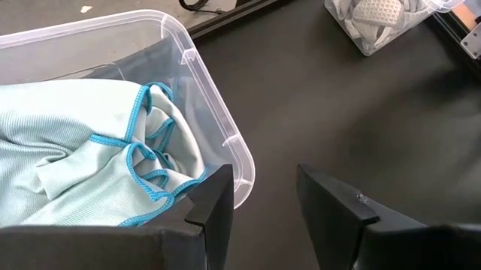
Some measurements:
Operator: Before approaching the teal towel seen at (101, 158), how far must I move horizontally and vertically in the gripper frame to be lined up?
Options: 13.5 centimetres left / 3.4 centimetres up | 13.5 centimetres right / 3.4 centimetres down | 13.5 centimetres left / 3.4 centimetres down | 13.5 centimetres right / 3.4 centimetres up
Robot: 13.5 centimetres left / 3.4 centimetres down
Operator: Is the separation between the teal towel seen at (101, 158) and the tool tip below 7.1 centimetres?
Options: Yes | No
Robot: No
